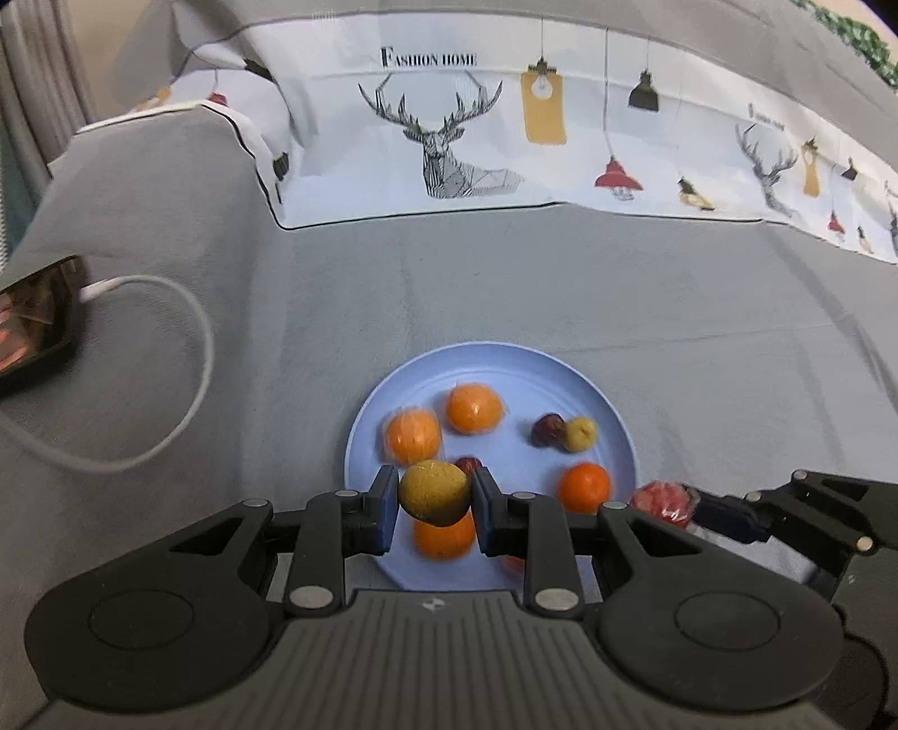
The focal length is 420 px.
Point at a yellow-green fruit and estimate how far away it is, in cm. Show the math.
Position in the image: (581, 432)
Endpoints: (581, 416), (581, 451)
Size in pixels = 451 - 416 = 35 px
True size ~ 2.4 cm
Distance from the camera = focal length * true size / size in pixels = 420 * 2.4 / 35 = 28.8 cm
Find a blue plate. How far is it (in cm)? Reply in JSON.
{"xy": [534, 383], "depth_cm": 31.4}
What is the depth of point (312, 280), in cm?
38.8
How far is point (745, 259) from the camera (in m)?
0.45
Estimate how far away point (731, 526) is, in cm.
14.3
